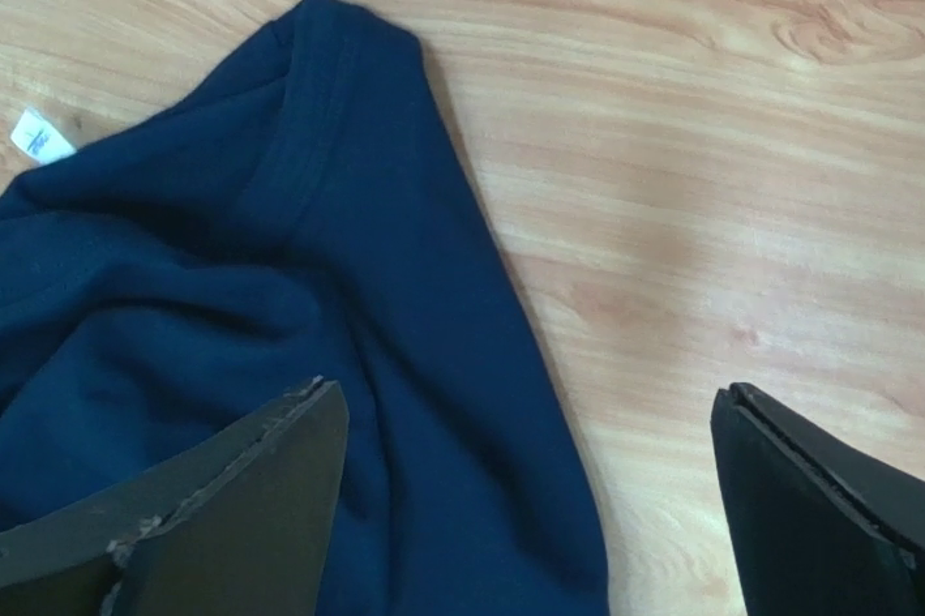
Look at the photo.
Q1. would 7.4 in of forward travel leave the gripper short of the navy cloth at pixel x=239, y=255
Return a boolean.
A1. False

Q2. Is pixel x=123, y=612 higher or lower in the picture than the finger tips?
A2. Lower

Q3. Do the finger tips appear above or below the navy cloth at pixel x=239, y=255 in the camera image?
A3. Below

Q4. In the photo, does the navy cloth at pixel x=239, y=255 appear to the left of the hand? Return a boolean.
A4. True

